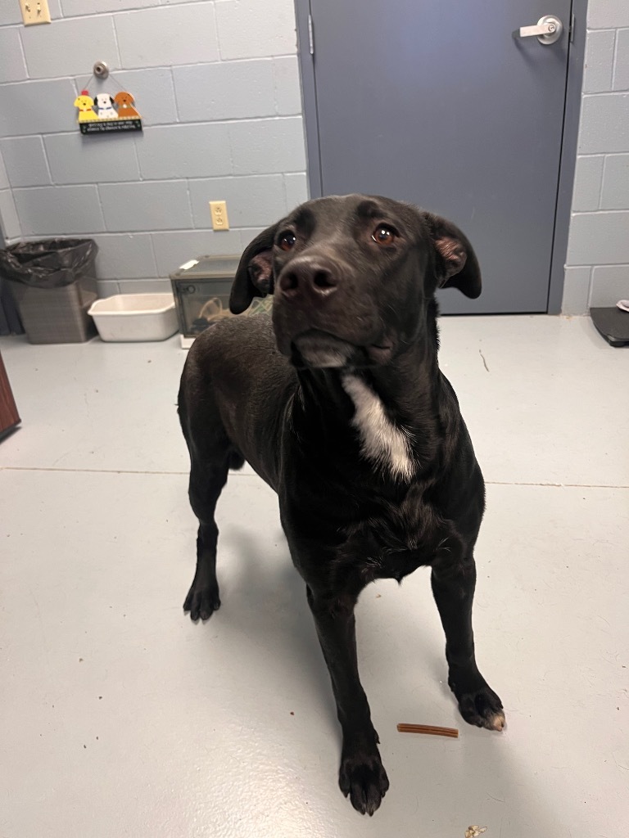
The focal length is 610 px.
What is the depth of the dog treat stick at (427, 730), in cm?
112.5
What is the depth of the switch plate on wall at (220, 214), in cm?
342.6
